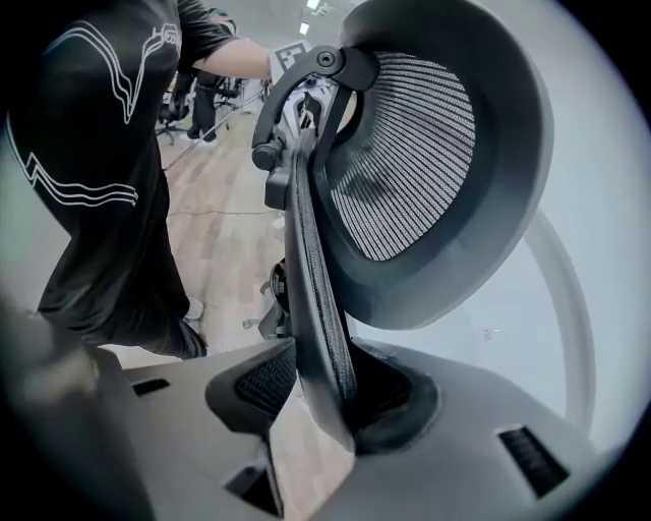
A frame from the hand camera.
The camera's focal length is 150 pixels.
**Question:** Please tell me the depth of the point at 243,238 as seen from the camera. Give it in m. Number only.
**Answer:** 1.133

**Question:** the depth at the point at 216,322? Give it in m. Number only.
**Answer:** 0.785

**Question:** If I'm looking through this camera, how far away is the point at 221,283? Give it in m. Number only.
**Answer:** 0.901

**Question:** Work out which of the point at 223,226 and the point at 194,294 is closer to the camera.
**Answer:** point at 194,294

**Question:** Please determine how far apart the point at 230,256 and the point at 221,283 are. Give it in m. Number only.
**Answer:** 0.212

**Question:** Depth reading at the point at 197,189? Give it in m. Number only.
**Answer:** 1.115

